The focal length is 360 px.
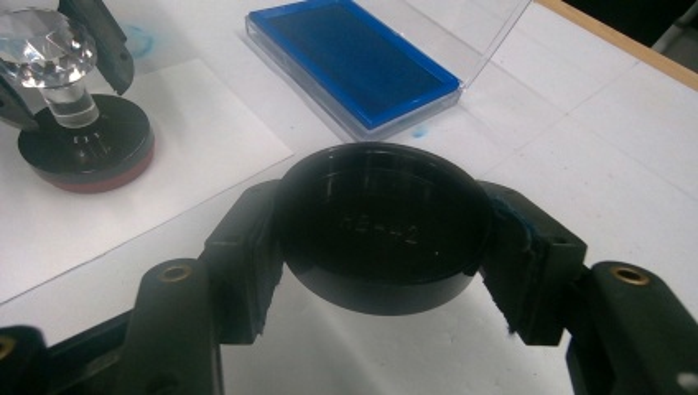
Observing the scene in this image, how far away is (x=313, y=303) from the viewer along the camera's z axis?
0.150 metres

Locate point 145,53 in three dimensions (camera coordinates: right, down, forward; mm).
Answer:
(-132, -93, 231)

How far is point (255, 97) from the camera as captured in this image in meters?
0.222

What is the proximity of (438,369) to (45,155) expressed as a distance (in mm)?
186

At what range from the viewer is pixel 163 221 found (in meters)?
0.162

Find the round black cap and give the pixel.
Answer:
(379,226)

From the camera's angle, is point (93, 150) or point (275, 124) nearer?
point (93, 150)

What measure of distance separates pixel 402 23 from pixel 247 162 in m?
0.202

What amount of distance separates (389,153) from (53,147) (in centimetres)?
14.8

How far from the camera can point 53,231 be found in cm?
15.1

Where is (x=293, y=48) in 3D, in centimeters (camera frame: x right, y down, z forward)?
(-3.5, -9.7, 23.2)

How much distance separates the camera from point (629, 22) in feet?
4.382

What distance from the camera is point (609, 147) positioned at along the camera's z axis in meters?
0.249

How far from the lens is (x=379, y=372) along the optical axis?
0.453 feet

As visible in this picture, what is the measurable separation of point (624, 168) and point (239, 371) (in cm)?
26.1

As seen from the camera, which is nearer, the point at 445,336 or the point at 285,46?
the point at 445,336

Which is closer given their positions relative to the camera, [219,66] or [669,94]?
[219,66]

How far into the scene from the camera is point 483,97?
0.260 m
